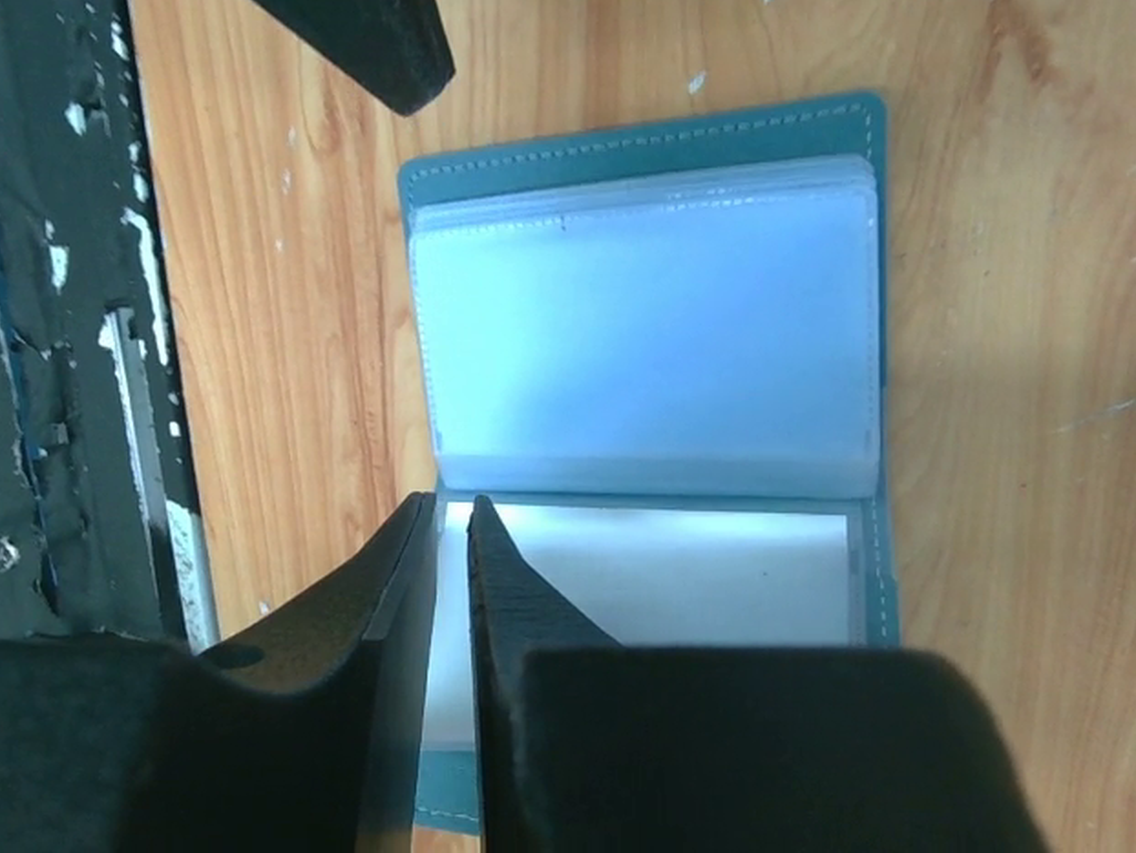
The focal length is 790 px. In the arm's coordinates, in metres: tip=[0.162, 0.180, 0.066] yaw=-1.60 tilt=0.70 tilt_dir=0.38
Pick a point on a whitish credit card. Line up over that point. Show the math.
Whitish credit card: pixel (662, 570)
Where the gripper would land: (502, 462)
Error right in the picture ≈ 0.039 m
Error up in the picture ≈ -0.018 m
Picture right, in the arm's axes = (cos(yaw), sin(yaw)) = (cos(-1.60), sin(-1.60)) = (-0.029, -1.000)
Picture up, in the arm's axes = (-sin(yaw), cos(yaw)) = (1.000, -0.029)
Move = error right × picture right + error up × picture up = 0.039 × (-0.029, -1.000) + (-0.018) × (1.000, -0.029) = (-0.019, -0.038) m
Target = tip + move = (0.162, 0.180) + (-0.019, -0.038) = (0.143, 0.142) m
Length of the move = √((-0.019)² + (-0.038)²) = 0.042 m
Lined up already (within 0.02 m)? 0.042 ≥ 0.02, so no
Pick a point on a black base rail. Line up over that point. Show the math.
Black base rail: pixel (22, 342)
Where the gripper would land: (502, 462)
Error right in the picture ≈ -0.166 m
Error up in the picture ≈ 0.017 m
Picture right, in the arm's axes = (cos(yaw), sin(yaw)) = (cos(-1.60), sin(-1.60)) = (-0.029, -1.000)
Picture up, in the arm's axes = (-sin(yaw), cos(yaw)) = (1.000, -0.029)
Move = error right × picture right + error up × picture up = -0.166 × (-0.029, -1.000) + 0.017 × (1.000, -0.029) = (0.022, 0.166) m
Target = tip + move = (0.162, 0.180) + (0.022, 0.166) = (0.184, 0.346) m
Length of the move = √(0.022² + 0.166²) = 0.167 m
Lined up already (within 0.02 m)? 0.167 ≥ 0.02, so no
